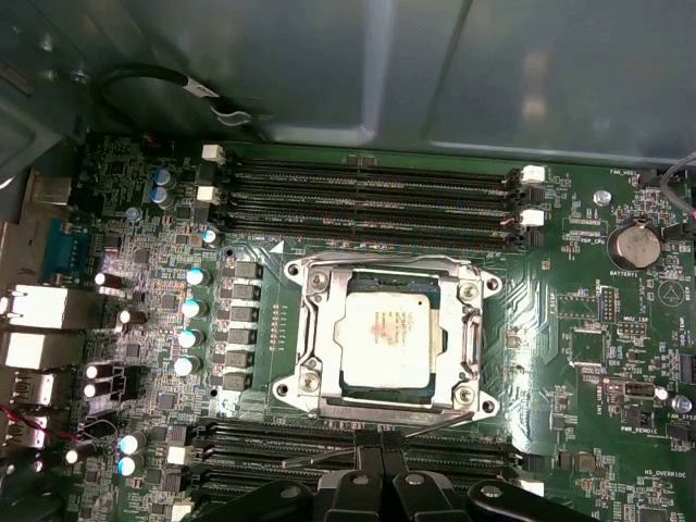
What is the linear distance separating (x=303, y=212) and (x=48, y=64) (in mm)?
113

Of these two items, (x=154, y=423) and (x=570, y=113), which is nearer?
(x=570, y=113)

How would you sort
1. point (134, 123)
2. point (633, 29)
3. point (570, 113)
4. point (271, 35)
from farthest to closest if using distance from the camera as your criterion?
1. point (134, 123)
2. point (570, 113)
3. point (271, 35)
4. point (633, 29)

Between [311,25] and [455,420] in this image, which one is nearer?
[311,25]

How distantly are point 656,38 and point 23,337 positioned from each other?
250mm

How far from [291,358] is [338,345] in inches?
0.96

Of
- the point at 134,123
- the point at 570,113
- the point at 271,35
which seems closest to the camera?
the point at 271,35

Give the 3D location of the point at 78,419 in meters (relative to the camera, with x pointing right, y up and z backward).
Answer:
(-0.125, -0.071, -0.198)

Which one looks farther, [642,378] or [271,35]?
[642,378]

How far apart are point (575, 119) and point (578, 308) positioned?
0.281ft

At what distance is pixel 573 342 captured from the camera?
0.20 meters

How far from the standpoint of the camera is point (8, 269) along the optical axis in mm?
178

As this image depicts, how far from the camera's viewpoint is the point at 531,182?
0.639ft

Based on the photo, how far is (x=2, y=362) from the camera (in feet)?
0.57

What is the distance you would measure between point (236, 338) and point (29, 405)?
0.09m

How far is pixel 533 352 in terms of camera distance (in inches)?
7.82

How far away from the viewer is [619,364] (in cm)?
19.7

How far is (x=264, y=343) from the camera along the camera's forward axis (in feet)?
0.66

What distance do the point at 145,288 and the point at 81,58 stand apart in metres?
0.10

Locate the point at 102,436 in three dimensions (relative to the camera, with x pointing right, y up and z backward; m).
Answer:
(-0.110, -0.076, -0.191)

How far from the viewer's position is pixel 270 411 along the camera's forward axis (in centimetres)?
19.7

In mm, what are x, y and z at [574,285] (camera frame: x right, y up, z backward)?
(108, -9, -203)

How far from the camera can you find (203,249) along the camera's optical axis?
20.9 centimetres
